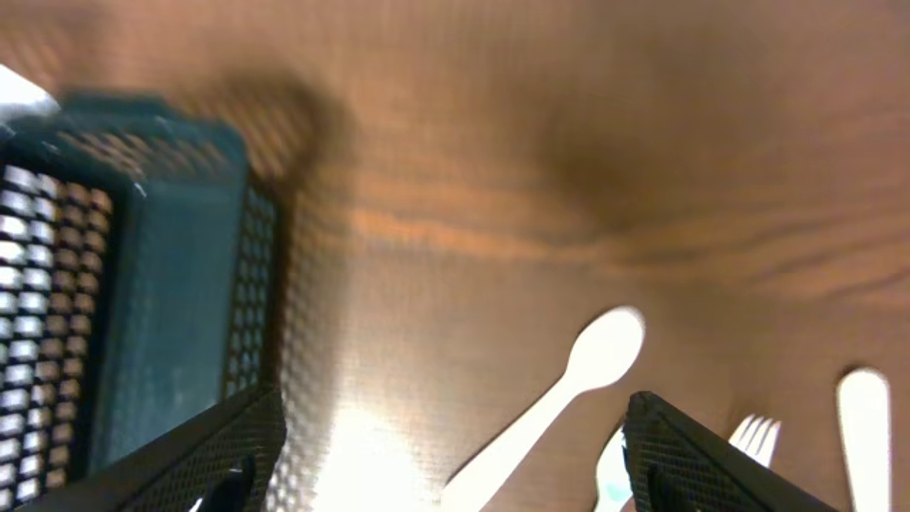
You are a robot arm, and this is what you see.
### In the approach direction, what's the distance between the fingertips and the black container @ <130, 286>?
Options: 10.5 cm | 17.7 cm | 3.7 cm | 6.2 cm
17.7 cm

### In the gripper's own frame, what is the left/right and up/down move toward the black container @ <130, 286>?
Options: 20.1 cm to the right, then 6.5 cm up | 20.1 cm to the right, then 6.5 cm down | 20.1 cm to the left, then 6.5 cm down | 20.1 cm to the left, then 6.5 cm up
20.1 cm to the left, then 6.5 cm down

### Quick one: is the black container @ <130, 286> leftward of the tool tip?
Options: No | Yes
Yes

